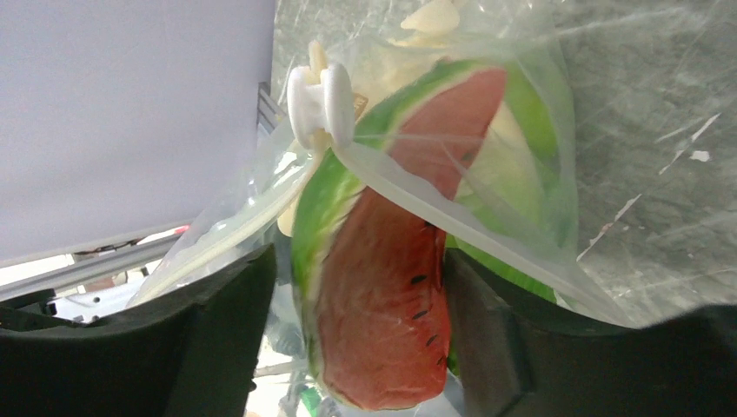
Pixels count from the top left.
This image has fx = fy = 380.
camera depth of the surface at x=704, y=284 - 22.3 cm.
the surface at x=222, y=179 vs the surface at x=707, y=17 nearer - The surface at x=707, y=17.
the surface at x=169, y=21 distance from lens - 49.3 cm.
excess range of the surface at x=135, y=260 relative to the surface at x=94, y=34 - 25.2 cm.
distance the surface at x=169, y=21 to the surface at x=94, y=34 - 8.8 cm.
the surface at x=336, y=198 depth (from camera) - 12.7 cm.
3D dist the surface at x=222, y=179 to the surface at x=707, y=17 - 71.5 cm.
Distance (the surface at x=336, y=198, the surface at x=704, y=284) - 23.6 cm.
